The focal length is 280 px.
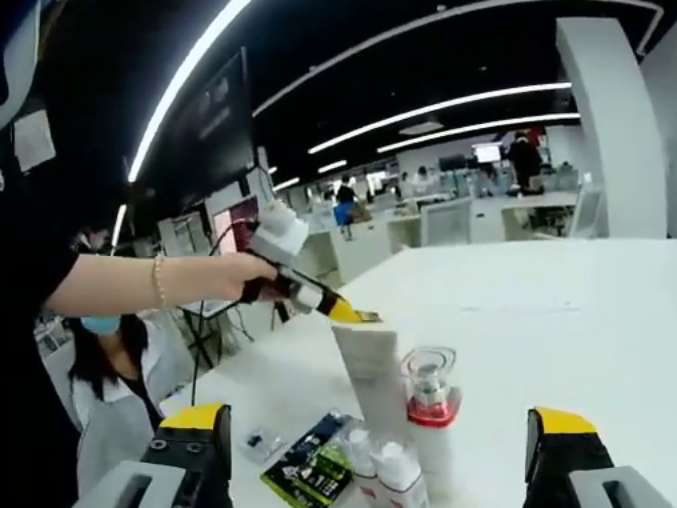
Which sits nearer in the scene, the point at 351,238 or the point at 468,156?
the point at 351,238

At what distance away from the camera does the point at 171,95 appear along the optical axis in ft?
6.602

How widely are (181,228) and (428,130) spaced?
497.6 cm

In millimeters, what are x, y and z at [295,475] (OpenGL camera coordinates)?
(-61, -265, -261)

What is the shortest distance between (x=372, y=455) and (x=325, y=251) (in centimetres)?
380.4

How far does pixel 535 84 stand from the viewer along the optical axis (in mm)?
3109

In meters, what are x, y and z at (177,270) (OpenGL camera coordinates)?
(-0.204, -0.016, -0.315)

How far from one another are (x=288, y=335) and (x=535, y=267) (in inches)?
28.83

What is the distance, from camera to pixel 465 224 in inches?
78.18

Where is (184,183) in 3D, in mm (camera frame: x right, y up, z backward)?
(-581, 273, -922)

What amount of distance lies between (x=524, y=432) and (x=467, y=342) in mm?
238

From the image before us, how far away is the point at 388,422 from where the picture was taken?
0.210 meters

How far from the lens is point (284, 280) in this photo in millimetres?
368

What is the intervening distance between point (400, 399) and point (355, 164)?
5700mm

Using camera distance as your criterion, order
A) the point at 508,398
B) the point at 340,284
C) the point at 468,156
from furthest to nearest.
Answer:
the point at 468,156, the point at 340,284, the point at 508,398

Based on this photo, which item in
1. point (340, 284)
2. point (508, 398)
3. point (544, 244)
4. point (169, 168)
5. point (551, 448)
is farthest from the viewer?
point (340, 284)

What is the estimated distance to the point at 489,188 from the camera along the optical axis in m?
3.088

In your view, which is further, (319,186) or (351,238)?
(319,186)

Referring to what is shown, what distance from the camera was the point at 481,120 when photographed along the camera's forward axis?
4501 mm

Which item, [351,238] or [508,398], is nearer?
[508,398]

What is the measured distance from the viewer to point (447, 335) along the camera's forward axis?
0.500 metres

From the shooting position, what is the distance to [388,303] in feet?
2.423

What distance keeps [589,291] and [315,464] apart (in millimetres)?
654
